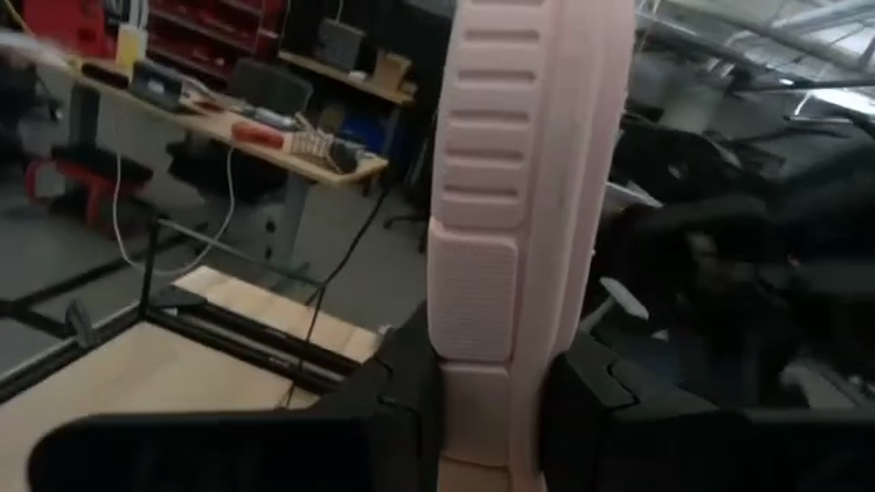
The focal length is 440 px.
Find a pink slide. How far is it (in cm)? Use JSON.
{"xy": [539, 60], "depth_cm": 6.7}
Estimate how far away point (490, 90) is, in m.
0.069
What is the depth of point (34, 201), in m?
2.311
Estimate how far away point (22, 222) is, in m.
2.127
